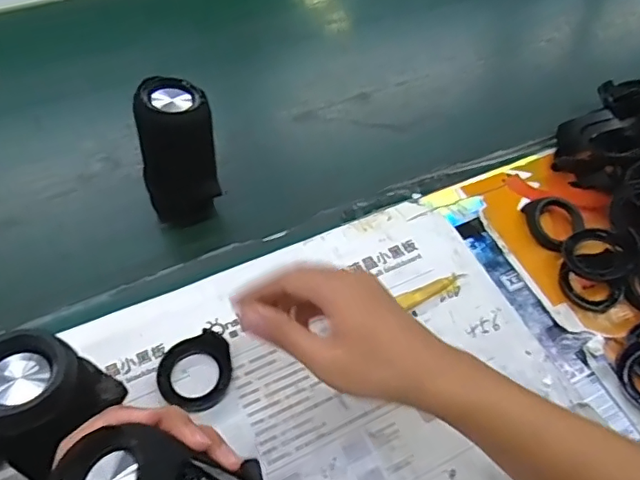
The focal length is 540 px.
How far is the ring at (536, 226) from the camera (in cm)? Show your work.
Edges: (521, 209), (561, 250)
Actual size ≈ 6.1 cm
Size in the image = √((561 − 521)² + (250 − 209)²) = 57 px
Depth = focal length × actual size / size in the image = 540 × 6.1 / 57 = 57.8 cm
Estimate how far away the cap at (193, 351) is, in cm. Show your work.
Edges: (204, 328), (203, 411)
Actual size ≈ 7.0 cm
Size in the image = √((204 − 203)² + (411 − 328)²) = 83 px
Depth = focal length × actual size / size in the image = 540 × 7.0 / 83 = 45.5 cm
